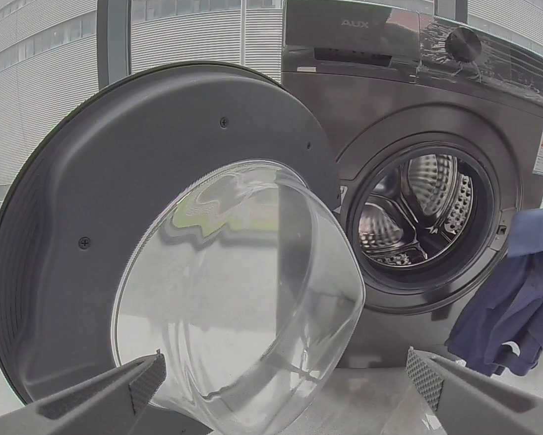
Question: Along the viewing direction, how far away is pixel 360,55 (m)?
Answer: approximately 0.341 m

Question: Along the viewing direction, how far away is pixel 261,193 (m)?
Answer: approximately 0.232 m

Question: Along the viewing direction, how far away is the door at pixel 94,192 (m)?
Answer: approximately 0.131 m

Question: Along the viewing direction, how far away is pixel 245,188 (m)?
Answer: approximately 0.221 m

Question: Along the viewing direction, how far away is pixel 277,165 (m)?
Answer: approximately 0.258 m

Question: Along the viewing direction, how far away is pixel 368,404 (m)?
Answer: approximately 0.541 m

